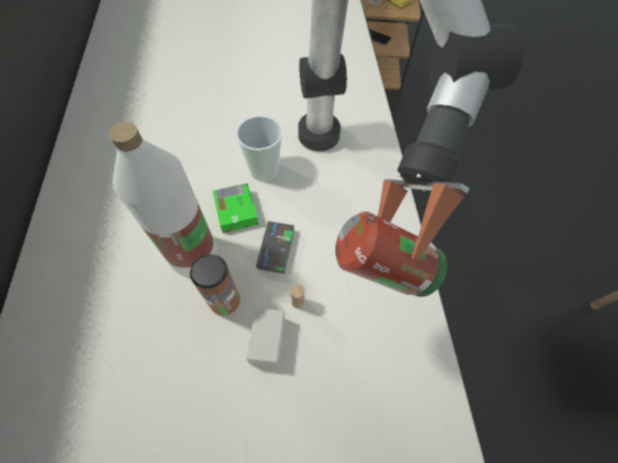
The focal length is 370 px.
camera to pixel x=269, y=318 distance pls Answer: About 58.2 cm.
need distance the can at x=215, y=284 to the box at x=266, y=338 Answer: About 12.2 cm.
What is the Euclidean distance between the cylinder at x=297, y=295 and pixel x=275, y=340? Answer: About 7.5 cm.
